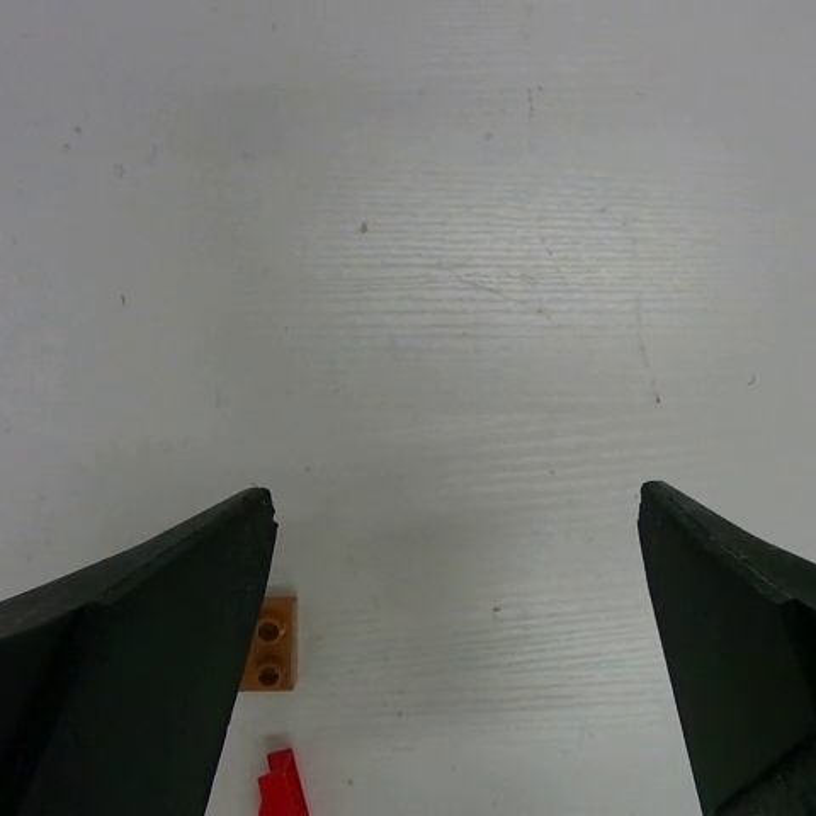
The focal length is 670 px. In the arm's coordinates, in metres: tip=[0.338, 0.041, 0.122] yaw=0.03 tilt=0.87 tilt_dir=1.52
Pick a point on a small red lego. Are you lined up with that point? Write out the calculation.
Small red lego: at (281, 786)
Going straight down, the gripper lands at: (442, 463)
Offset right in the picture ≈ -0.058 m
Offset up in the picture ≈ -0.113 m
Picture right, in the arm's axes = (cos(yaw), sin(yaw)) = (cos(0.03), sin(0.03)) = (1.000, 0.030)
Picture up, in the arm's axes = (-sin(yaw), cos(yaw)) = (-0.030, 1.000)
Move = offset right × picture right + offset up × picture up = -0.058 × (1.000, 0.030) + (-0.113) × (-0.030, 1.000) = (-0.055, -0.115) m
Target = tip + move = (0.338, 0.041) + (-0.055, -0.115) = (0.283, -0.074) m
Length of the move = √((-0.055)² + (-0.115)²) = 0.127 m
Lined up (within 0.02 m)? 0.127 ≥ 0.02, so no
